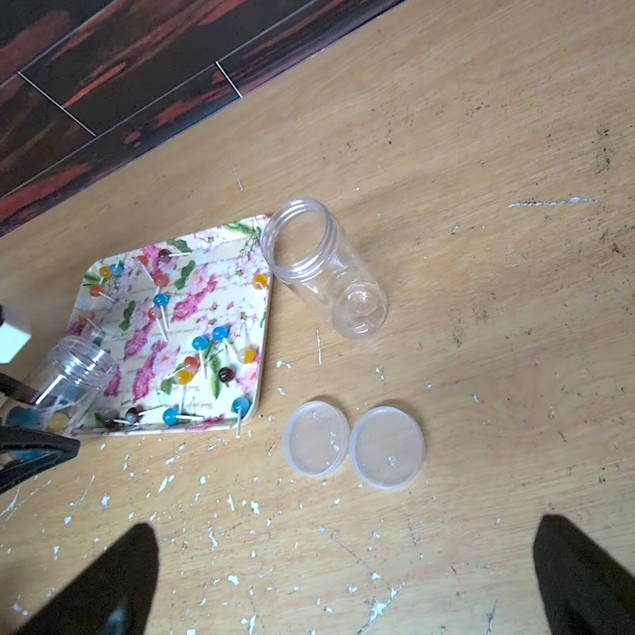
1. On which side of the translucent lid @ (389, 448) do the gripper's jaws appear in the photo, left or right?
left
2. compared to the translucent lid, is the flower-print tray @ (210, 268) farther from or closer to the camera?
farther
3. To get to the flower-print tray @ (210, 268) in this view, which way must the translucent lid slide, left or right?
left
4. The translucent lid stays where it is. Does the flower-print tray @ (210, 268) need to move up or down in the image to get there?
down
